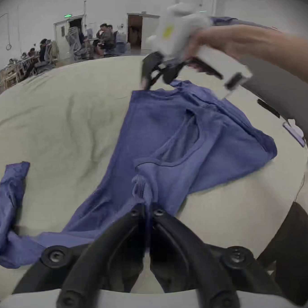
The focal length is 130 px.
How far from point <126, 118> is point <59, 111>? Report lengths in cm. 23 cm.
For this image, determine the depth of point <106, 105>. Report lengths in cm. 33 cm.
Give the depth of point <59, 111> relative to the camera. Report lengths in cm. 30 cm.
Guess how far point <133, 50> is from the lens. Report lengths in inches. 198 in.
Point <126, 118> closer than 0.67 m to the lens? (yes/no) Yes.
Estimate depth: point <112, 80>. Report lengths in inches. 18 in.
